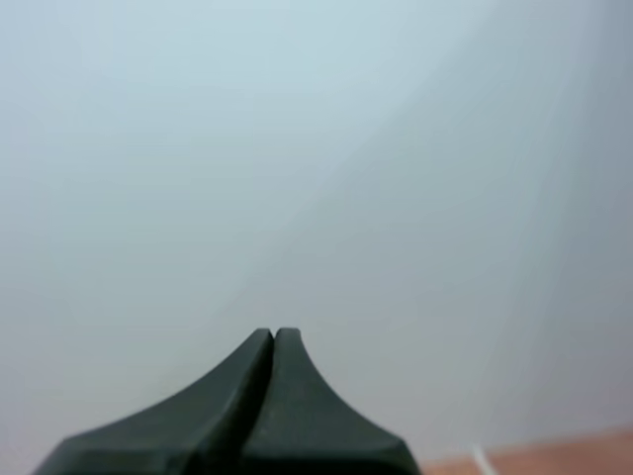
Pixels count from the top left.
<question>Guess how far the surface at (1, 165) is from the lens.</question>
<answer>Approx. 44.6 centimetres.</answer>
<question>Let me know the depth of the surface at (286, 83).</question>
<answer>Approx. 43.9 centimetres.</answer>
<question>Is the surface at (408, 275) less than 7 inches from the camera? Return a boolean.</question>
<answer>False</answer>
